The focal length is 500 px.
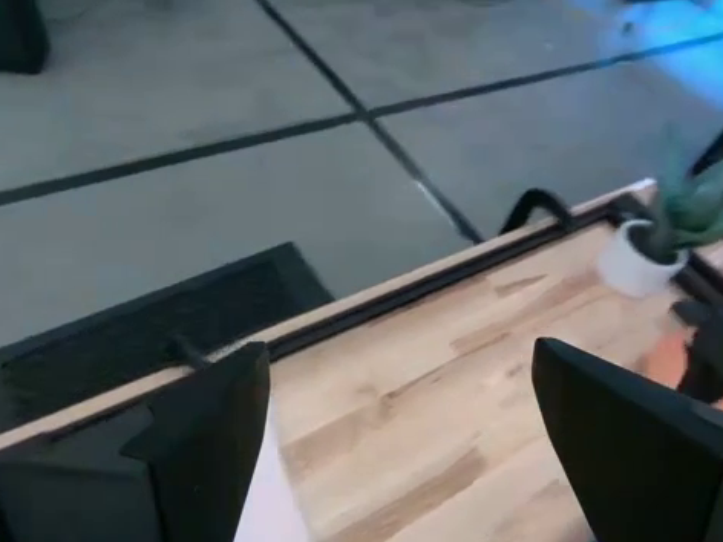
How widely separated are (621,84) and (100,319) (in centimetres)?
341.2

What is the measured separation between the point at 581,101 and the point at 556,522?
2.969 metres

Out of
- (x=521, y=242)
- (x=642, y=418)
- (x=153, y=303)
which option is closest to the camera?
(x=642, y=418)

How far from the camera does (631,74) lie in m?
3.330

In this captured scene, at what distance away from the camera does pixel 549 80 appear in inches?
120.76

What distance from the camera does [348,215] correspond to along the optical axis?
201.3 centimetres

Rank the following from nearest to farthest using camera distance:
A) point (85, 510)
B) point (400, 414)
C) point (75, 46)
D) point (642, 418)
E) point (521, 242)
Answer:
point (85, 510)
point (642, 418)
point (400, 414)
point (521, 242)
point (75, 46)

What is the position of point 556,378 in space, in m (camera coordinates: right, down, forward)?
(0.038, 0.021, 0.096)

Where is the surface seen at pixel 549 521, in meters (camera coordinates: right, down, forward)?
(0.201, 0.268, 0.528)

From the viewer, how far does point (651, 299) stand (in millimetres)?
769

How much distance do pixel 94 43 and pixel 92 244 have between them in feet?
4.451

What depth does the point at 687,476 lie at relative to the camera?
0.209ft

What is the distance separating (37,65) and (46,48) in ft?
0.439

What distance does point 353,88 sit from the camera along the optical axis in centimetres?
262.1

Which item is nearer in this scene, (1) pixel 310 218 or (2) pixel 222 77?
(1) pixel 310 218

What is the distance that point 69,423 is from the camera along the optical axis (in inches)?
19.26

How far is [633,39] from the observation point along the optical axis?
12.143 ft

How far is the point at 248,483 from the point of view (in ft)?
0.301

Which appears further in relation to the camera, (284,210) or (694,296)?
(284,210)

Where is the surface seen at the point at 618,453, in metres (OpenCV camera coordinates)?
(0.040, 0.029, 0.077)

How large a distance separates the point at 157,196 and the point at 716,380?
74.24 inches

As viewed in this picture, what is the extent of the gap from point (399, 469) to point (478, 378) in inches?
6.26

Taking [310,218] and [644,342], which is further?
[310,218]
